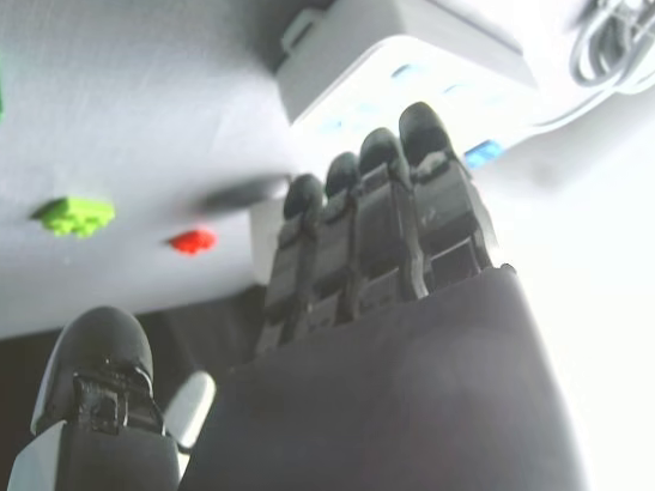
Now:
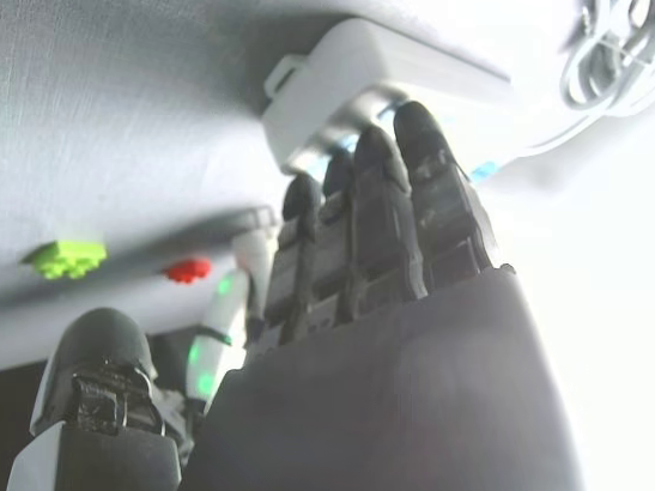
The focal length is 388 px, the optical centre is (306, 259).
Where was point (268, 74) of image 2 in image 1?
[286, 28]
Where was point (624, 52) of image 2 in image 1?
[637, 25]
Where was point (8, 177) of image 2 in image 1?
[25, 122]
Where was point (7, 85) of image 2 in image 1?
[32, 19]
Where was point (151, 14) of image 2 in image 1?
out of view
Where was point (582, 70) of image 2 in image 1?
[593, 45]
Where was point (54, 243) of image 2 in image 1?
[64, 199]
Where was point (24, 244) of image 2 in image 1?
[35, 198]
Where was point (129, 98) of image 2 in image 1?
[149, 43]
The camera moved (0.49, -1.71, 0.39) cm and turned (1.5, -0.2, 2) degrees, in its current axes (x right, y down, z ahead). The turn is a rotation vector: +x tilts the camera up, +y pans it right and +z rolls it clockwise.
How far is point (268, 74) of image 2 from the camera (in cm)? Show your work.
Same point in image 1: (286, 28)
Lens distortion: small
Without the rotation = (286, 28) rotated by (-1.5, 0.2, -2) degrees = (280, 42)
Parallax in y = 42 − 74 = -32 px
Pixels from centre = 42 − 259 = -217 px
Depth = (focal length × move down − pixels from centre × move ahead) / parallax = (388 × (-1.71) − (-217) × 0.39) / (-32) = (-663.48 − (-84.63)) / (-32) = -578.85 / (-32) = 18.1 cm
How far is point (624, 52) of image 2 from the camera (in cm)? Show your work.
Same point in image 1: (637, 25)
Lens distortion: too large to triangulate
Depth by eye ≈ 21.2 cm
